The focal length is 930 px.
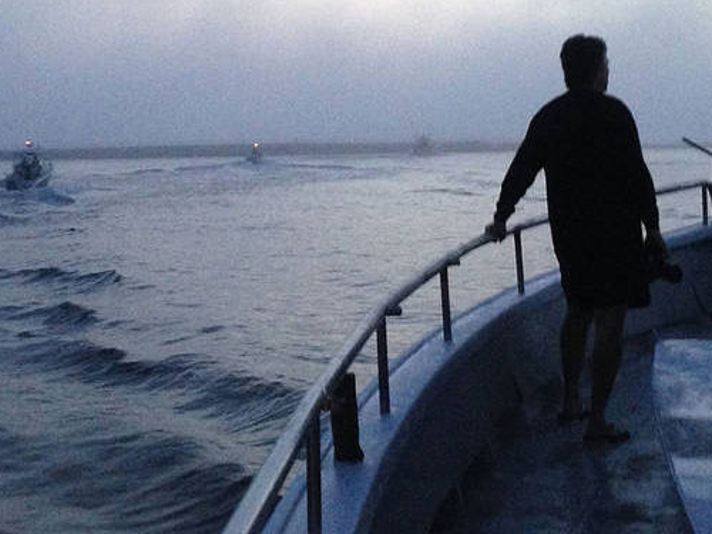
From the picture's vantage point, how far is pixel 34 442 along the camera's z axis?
7.94 metres

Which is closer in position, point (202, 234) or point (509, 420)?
point (509, 420)

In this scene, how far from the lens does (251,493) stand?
1349 mm

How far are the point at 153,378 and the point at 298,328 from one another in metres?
3.77

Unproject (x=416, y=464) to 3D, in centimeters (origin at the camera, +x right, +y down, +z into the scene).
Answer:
(18, 60, 285)

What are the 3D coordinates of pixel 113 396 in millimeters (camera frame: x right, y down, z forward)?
(-2552, 1362, 9666)

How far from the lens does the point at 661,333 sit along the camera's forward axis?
5.80 metres

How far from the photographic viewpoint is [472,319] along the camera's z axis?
4.17 metres

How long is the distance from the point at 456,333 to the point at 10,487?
4.53 m

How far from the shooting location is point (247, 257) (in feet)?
78.5

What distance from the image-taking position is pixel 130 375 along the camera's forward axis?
10601mm

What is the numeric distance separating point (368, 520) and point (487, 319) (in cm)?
198

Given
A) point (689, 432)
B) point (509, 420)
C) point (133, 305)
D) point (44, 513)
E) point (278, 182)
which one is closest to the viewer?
point (689, 432)

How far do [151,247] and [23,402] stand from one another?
56.4 feet

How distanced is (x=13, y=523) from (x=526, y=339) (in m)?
3.77

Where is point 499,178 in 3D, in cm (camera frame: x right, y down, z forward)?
(1209, -749, 7928)

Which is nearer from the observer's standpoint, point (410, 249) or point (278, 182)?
point (410, 249)

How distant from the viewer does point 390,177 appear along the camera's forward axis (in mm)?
77439

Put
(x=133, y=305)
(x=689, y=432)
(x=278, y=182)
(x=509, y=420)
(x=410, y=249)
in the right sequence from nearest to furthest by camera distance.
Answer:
(x=689, y=432), (x=509, y=420), (x=133, y=305), (x=410, y=249), (x=278, y=182)

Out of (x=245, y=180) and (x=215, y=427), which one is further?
(x=245, y=180)

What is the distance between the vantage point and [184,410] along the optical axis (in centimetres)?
922

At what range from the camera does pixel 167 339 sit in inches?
510

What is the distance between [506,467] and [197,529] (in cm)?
329
